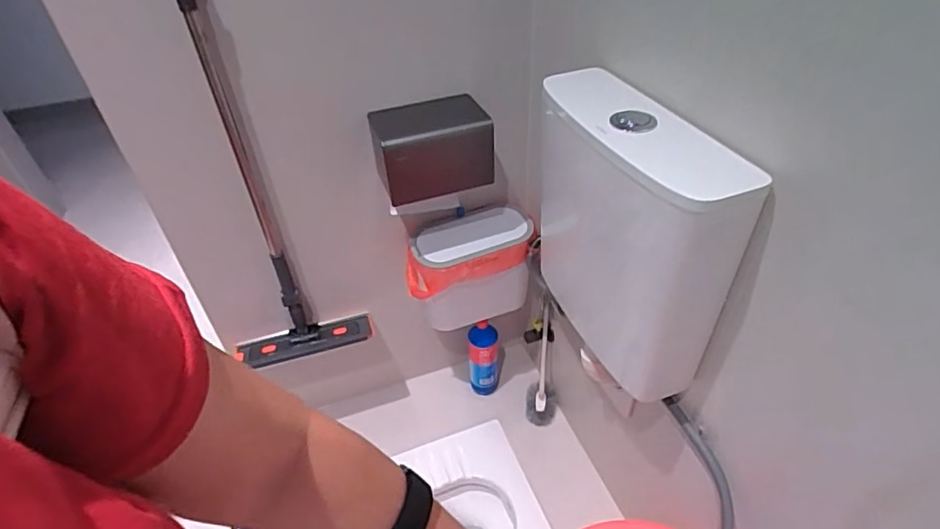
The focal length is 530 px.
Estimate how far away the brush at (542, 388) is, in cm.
135.3
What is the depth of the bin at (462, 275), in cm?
120.6
